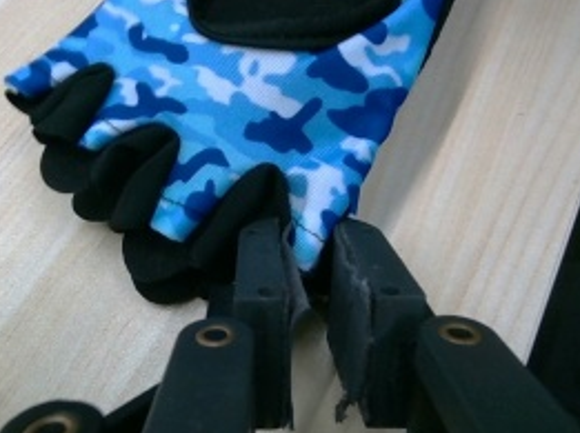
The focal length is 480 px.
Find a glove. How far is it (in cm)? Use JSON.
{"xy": [232, 74], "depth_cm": 11.5}
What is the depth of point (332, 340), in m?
0.092
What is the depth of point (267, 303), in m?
0.070
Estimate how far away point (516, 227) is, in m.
0.117
